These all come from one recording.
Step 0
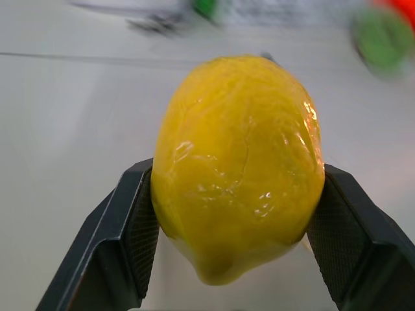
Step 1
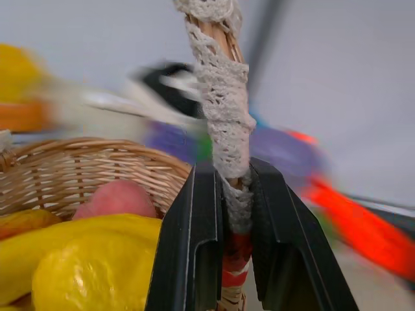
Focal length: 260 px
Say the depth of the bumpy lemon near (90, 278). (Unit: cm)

11.4 centimeters.

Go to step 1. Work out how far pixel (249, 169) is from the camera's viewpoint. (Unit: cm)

7.4 centimeters.

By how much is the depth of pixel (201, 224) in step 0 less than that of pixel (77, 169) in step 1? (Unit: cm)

17.9 centimeters.

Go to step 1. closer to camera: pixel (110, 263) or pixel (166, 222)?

Pixel (166, 222).

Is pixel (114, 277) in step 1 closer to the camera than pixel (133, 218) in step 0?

No.

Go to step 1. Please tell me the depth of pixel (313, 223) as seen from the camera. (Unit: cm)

6.3 centimeters.

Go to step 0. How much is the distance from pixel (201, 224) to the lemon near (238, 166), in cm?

1.7 centimeters.

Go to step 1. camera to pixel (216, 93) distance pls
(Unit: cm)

7.0 centimeters.

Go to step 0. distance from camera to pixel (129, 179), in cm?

7.3 centimeters.

